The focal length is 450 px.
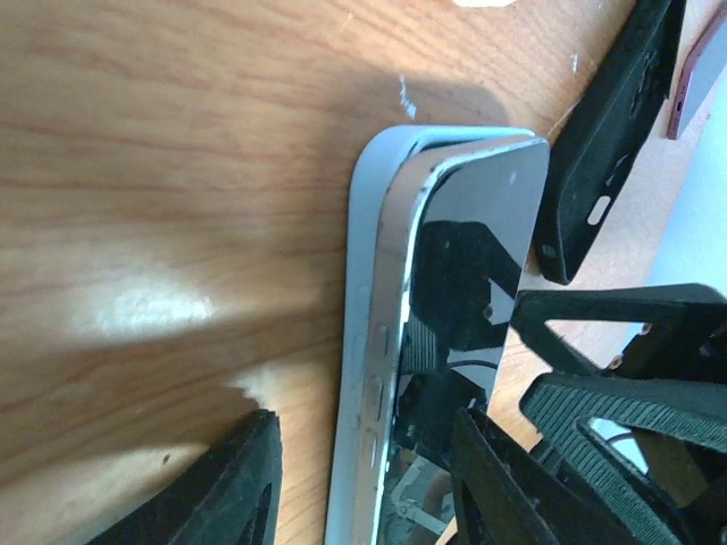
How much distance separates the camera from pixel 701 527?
0.13m

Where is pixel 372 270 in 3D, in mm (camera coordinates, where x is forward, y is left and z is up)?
(87, -2, 1)

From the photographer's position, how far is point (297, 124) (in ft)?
0.25

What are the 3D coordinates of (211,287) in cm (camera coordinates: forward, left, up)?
(7.5, 2.5, -0.2)

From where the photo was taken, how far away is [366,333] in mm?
93

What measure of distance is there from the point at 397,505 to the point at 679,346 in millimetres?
130

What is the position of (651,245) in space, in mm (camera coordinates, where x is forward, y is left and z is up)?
(535, -355, 34)

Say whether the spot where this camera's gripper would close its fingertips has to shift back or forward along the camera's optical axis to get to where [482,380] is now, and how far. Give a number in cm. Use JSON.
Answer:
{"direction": "forward", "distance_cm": 3.7}

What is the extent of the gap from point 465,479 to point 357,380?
0.03 metres

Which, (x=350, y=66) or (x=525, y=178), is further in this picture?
(x=525, y=178)

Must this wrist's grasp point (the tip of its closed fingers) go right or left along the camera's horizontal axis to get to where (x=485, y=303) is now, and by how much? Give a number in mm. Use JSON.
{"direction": "right", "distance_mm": 32}

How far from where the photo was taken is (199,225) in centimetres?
6.9

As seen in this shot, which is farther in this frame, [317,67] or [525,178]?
[525,178]

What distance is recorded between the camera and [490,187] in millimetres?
97

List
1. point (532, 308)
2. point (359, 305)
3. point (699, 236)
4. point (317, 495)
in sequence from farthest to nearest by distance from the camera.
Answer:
point (699, 236) > point (532, 308) > point (317, 495) > point (359, 305)

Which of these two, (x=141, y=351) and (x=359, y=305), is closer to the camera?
(x=141, y=351)

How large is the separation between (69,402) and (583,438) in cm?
12.7

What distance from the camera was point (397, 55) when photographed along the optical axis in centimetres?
9.1

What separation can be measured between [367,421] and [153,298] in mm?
55

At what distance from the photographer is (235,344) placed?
0.271 ft

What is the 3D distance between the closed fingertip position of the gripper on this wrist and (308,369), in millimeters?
20

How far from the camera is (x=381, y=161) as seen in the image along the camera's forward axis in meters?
0.09

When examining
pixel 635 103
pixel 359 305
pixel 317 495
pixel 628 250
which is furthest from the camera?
pixel 628 250

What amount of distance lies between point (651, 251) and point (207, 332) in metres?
0.62

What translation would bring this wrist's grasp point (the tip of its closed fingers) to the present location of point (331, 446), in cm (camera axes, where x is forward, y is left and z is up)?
(2.5, 0.9, -1.2)

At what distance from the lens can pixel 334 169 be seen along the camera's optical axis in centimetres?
8.8
